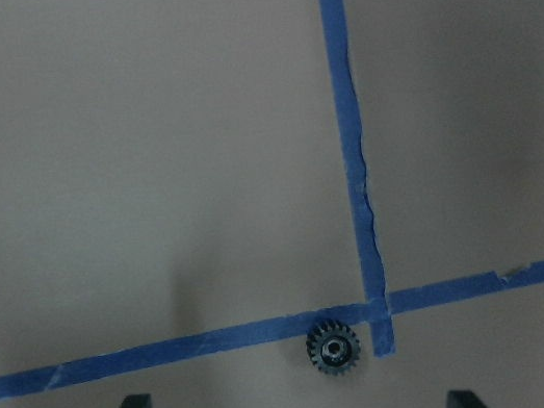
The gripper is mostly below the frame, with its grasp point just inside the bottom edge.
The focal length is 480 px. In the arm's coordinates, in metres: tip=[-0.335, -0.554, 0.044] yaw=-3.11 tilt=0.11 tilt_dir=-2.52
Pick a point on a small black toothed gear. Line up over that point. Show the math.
Small black toothed gear: at (333, 345)
Where the gripper would land: (278, 356)
Error right in the image: about 0.023 m
Error up in the image: about 0.006 m
Image right, in the arm's axes = (cos(yaw), sin(yaw)) = (cos(-3.11), sin(-3.11)) = (-1.000, -0.032)
Image up, in the arm's axes = (-sin(yaw), cos(yaw)) = (0.032, -1.000)
Move = error right * image right + error up * image up = 0.023 * (-1.000, -0.032) + 0.006 * (0.032, -1.000) = (-0.023, -0.007) m
New position = tip + move = (-0.335, -0.554) + (-0.023, -0.007) = (-0.358, -0.561) m
Length of the move = sqrt((-0.023)^2 + (-0.007)^2) = 0.024 m
Lined up before moving (within 0.02 m)? 0.024 >= 0.02, so no
